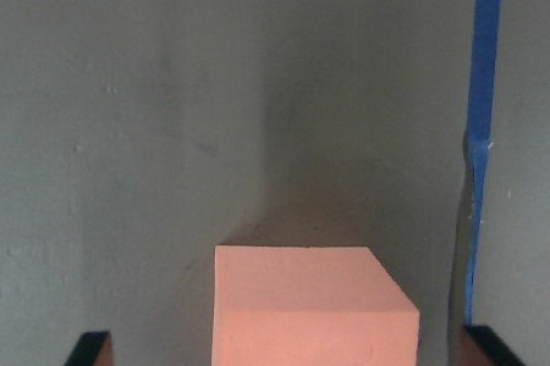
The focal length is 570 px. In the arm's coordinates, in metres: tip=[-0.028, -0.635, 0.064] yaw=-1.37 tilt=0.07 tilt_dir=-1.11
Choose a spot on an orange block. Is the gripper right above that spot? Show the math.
Orange block: at (317, 330)
Spot straight below the gripper: (279, 331)
Offset right in the picture ≈ 0.011 m
Offset up in the picture ≈ 0.000 m
Picture right, in the arm's axes = (cos(yaw), sin(yaw)) = (cos(-1.37), sin(-1.37)) = (0.199, -0.980)
Picture up, in the arm's axes = (-sin(yaw), cos(yaw)) = (0.980, 0.199)
Move = offset right * picture right + offset up * picture up = 0.011 * (0.199, -0.980) + 0.000 * (0.980, 0.199) = (0.002, -0.011) m
New position = tip + move = (-0.028, -0.635) + (0.002, -0.011) = (-0.026, -0.646) m
Distance to move = sqrt(0.002^2 + (-0.011)^2) = 0.011 m
Lined up (within 0.02 m)? 0.011 < 0.02, so yes
